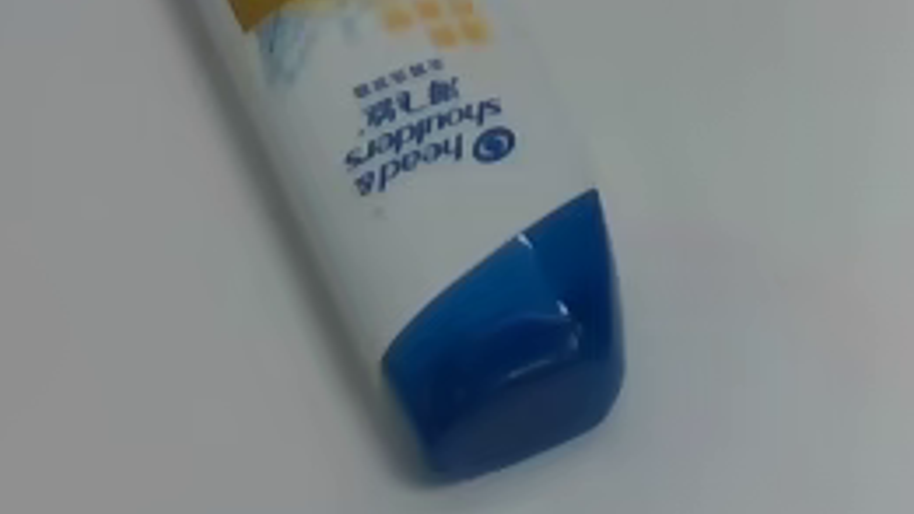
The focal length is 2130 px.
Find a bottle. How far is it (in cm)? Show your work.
Position in the image: (425, 155)
Edge pixels: (276, 169), (529, 50)
Span in pixels = √((529 - 276)² + (169 - 50)²) = 280 px
Physical span ≈ 5.5 cm
Distance = focal length × physical span / span in pixels = 2130 × 5.5 / 280 = 41.8 cm
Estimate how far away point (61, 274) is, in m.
0.44
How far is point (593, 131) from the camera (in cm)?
45.1
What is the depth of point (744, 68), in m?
0.46
